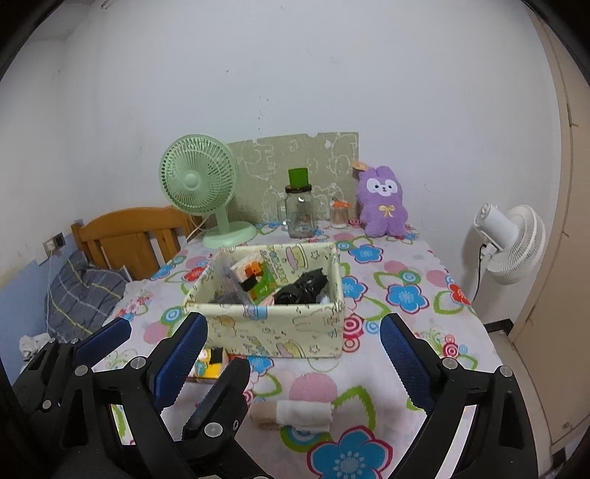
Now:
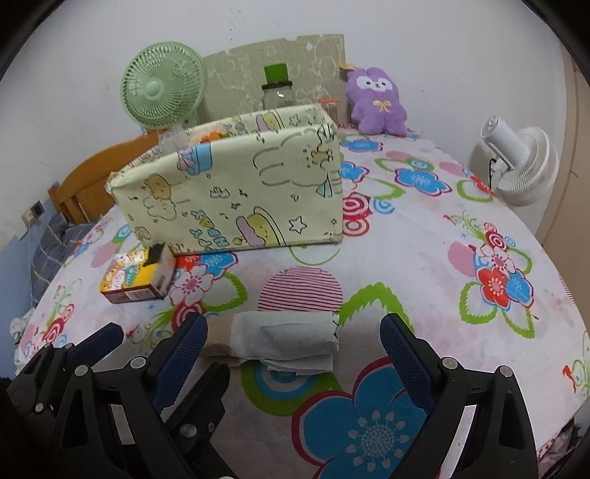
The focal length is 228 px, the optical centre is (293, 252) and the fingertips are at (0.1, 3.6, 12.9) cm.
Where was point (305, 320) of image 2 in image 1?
[316, 406]
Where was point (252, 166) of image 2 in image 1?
[291, 322]
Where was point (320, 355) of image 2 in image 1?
[323, 424]
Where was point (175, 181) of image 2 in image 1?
[239, 320]
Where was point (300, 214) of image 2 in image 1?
[316, 344]
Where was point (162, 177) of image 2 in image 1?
[231, 317]
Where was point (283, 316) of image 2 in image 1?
[304, 403]
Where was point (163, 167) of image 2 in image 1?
[232, 313]
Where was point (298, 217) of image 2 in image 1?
[315, 345]
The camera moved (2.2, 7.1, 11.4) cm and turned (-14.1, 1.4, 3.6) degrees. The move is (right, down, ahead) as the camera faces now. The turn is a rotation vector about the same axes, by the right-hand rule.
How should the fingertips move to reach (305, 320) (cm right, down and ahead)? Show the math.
In image 1: (316, 406)
Lens distortion: too large to triangulate
Depth by eye ≈ 11.9 cm
Right of the camera ≈ 0.6 cm
Down from the camera ≈ 3.7 cm
From the fingertips = (right, down, depth) − fingertips = (0.6, 3.7, 11.9) − (0.1, 3.6, 12.9) = (0.5, 0.1, -1.0) cm
Between the fingers? yes
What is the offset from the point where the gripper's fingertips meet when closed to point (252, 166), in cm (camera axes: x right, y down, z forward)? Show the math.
In image 1: (291, 322)
Lens distortion: too large to triangulate
Depth by eye ≈ 13.8 cm
Right of the camera ≈ -2.7 cm
Down from the camera ≈ -5.6 cm
From the fingertips = (right, down, depth) − fingertips = (-2.7, -5.6, 13.8) − (0.1, 3.6, 12.9) = (-2.8, -9.2, 0.9) cm
Between the fingers? no
